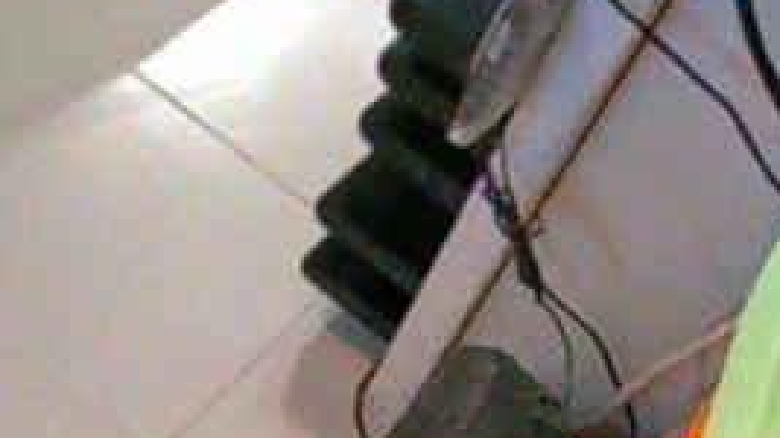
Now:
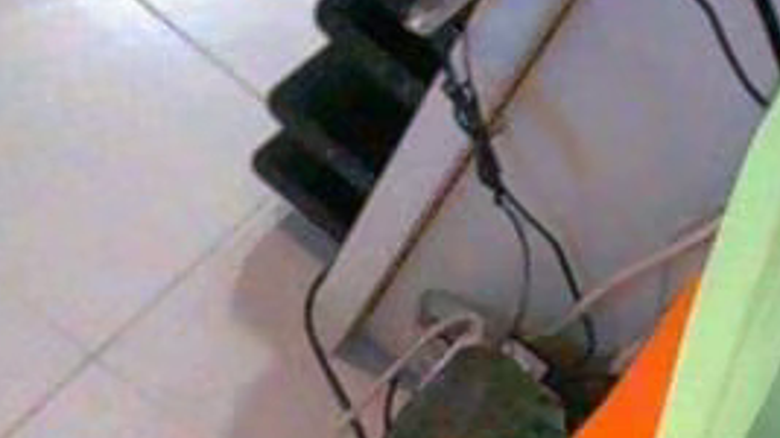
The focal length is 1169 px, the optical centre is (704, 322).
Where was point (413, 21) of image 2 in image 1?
[453, 134]
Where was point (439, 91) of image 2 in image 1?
[479, 197]
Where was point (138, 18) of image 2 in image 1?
[191, 134]
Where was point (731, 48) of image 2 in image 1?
[755, 143]
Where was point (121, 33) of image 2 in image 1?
[174, 148]
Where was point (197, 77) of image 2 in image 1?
[248, 187]
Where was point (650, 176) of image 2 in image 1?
[684, 268]
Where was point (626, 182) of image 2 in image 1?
[662, 274]
